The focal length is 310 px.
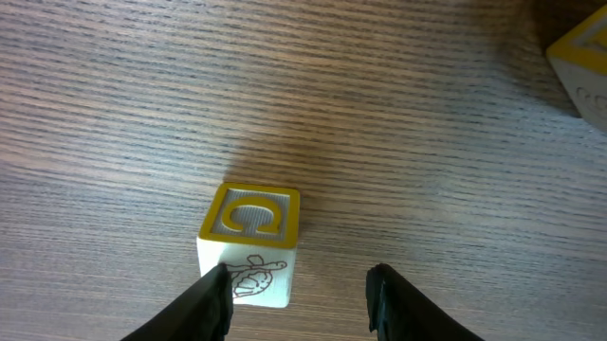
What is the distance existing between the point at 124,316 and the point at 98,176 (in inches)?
3.81

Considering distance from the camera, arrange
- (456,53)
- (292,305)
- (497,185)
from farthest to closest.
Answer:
(292,305)
(497,185)
(456,53)

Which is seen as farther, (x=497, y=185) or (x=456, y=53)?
(x=497, y=185)

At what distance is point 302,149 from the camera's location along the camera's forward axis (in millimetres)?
106

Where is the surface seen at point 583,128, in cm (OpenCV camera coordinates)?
(9.1, -1.4, 9.9)

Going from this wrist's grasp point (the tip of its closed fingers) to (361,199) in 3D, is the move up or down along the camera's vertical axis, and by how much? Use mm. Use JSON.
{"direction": "up", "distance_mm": 23}

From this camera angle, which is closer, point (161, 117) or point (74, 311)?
point (161, 117)

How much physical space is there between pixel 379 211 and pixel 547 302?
4.17 inches

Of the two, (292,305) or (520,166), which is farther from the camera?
(292,305)

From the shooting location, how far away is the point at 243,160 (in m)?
0.110

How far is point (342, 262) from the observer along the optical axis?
13.8 cm

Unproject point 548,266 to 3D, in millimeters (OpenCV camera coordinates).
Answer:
(108, 42, 135)

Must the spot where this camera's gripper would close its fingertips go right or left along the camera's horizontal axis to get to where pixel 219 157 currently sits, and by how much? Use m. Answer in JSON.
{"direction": "left", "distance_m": 0.029}

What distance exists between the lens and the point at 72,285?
0.505ft

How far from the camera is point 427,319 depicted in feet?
0.198

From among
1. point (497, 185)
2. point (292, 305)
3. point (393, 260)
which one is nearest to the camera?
point (497, 185)

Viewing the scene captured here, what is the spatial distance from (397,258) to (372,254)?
1.2 cm

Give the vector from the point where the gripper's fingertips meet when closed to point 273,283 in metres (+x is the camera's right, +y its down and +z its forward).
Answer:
(-0.009, 0.002, 0.003)

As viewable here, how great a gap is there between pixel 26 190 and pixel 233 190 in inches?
3.36

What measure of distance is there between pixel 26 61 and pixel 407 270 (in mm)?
160

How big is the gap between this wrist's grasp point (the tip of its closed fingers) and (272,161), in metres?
0.041

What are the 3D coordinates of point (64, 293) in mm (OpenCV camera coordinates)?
(-125, 63, 158)

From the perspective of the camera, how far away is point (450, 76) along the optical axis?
9.1 cm

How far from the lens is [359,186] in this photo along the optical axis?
4.50 inches

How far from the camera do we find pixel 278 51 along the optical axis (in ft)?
0.291

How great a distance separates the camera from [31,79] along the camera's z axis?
9.5 cm

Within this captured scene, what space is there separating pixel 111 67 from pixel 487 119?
0.119m
